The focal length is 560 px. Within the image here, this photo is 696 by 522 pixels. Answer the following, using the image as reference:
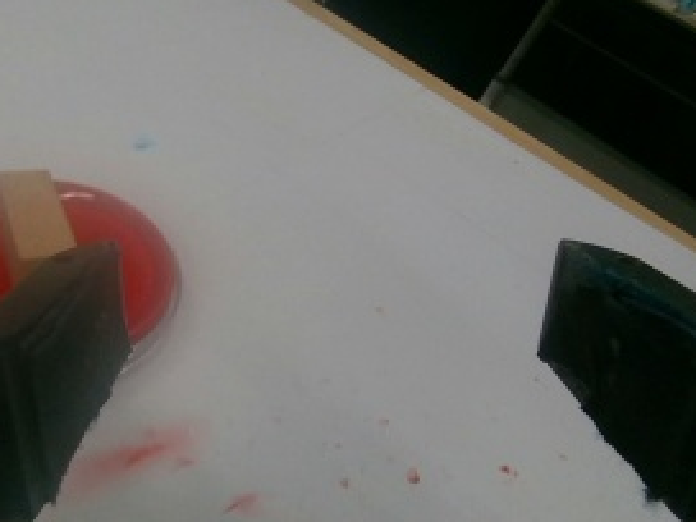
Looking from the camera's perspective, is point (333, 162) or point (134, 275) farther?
point (333, 162)

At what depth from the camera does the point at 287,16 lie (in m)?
0.444

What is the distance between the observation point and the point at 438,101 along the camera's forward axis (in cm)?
44.3

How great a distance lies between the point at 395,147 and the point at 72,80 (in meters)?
0.189

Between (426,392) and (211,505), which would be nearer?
(211,505)

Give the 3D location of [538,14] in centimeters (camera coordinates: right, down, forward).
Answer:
(50.6, -66.2, 153.6)

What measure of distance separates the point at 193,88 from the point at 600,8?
3.393 feet

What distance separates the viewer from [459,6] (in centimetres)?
172.0

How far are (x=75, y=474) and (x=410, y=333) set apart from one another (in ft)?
0.452

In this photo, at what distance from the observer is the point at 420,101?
1.400 feet

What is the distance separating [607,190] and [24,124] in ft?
1.465

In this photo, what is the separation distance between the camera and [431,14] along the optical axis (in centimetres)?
177.6

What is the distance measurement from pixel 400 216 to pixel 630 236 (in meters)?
0.199

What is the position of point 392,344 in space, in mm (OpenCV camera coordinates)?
(17, 33, 225)

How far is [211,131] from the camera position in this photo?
0.279m

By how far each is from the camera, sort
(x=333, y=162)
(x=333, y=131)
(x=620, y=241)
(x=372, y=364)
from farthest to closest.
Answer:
(x=620, y=241) > (x=333, y=131) > (x=333, y=162) > (x=372, y=364)

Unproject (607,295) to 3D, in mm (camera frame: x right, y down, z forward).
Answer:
(38, 5, 87)

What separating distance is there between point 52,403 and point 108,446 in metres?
0.090

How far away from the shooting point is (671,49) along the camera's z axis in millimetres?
1092

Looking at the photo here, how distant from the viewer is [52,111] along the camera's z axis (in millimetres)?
237

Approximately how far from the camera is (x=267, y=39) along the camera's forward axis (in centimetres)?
39.6

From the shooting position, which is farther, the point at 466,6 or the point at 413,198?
the point at 466,6

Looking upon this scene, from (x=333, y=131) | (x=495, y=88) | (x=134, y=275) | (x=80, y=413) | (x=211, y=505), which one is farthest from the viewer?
(x=495, y=88)
